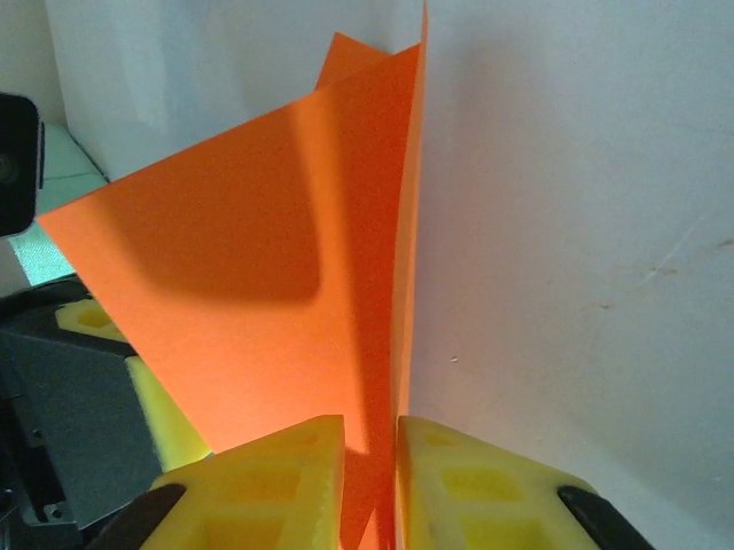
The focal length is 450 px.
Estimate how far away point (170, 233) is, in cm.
9.7
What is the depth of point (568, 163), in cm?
8.3
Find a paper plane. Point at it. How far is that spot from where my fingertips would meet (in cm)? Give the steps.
Where the fingertips would meet: at (371, 436), depth ≈ 9.4 cm
Paper plane: at (252, 275), depth ≈ 10.1 cm
Forward = object depth − fingertip depth = 10.1 − 9.4 = 0.7 cm
Right of the fingertips ≈ -2.6 cm
Down from the fingertips ≈ -3.4 cm
Total distance = √(forward² + right² + down²) = √(0.7² + (-2.6)² + (-3.4)²) = 4.3 cm
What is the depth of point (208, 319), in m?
0.105
